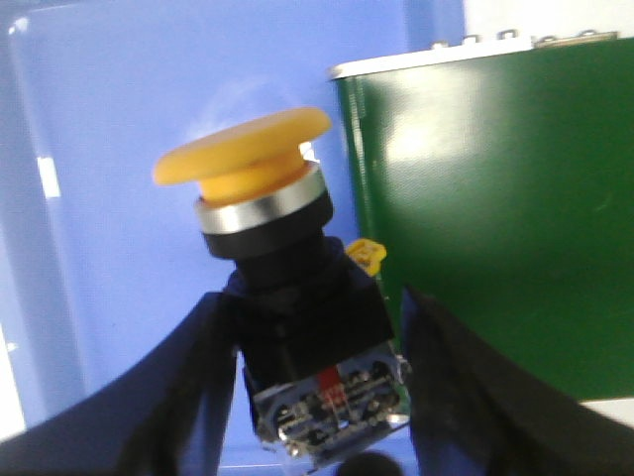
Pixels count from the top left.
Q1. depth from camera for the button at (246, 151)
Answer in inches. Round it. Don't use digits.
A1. four inches

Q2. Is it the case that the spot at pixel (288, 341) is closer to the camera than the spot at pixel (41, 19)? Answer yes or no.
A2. yes

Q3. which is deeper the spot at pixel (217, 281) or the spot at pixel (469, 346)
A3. the spot at pixel (217, 281)

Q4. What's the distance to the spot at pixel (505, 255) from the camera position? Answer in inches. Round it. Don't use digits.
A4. eight inches

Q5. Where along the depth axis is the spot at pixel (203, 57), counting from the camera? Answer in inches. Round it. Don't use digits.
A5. eleven inches

